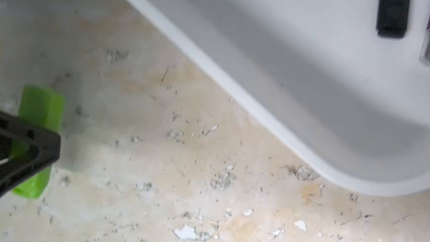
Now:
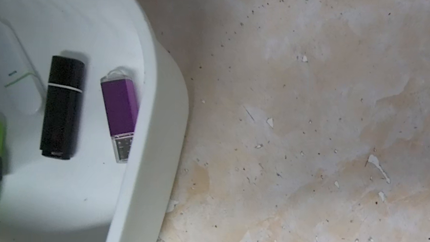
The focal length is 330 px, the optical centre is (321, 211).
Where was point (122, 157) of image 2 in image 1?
[429, 57]
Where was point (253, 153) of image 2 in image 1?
out of view
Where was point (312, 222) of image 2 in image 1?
out of view
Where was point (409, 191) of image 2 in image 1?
out of view
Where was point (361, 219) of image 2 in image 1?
out of view
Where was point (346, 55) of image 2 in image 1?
out of view
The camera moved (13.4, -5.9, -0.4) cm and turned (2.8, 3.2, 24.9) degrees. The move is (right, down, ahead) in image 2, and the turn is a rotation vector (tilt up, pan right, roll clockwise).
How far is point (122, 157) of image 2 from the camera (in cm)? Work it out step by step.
In image 1: (429, 57)
Lens distortion: small, but non-square pixels can throw off triangulation
Estimated depth ≈ 20.1 cm
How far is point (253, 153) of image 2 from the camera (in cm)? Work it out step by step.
In image 1: out of view, so can't triangulate
Estimated depth ≈ 21.0 cm
